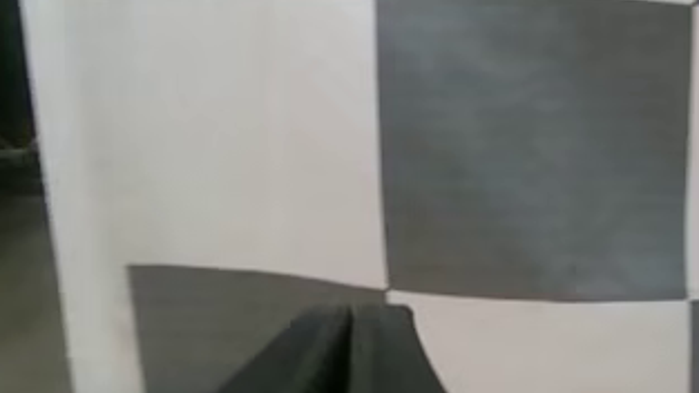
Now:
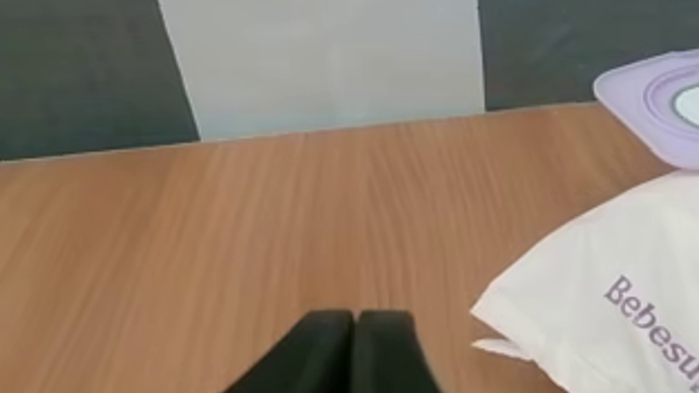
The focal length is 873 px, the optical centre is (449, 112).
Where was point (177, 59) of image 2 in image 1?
hidden
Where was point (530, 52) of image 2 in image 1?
out of view
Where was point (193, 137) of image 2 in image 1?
out of view
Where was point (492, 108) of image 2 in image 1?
out of view
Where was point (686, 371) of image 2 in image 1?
out of view
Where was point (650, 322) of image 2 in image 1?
out of view
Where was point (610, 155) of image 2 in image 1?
out of view
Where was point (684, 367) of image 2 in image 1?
out of view
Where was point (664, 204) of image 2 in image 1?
out of view
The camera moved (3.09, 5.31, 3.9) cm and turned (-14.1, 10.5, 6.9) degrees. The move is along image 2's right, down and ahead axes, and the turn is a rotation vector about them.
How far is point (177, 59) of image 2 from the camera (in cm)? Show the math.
In image 1: hidden, so can't triangulate
Depth by eye ≈ 43.7 cm
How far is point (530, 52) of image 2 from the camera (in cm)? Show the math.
In image 1: out of view, so can't triangulate
Depth by eye ≈ 44.1 cm
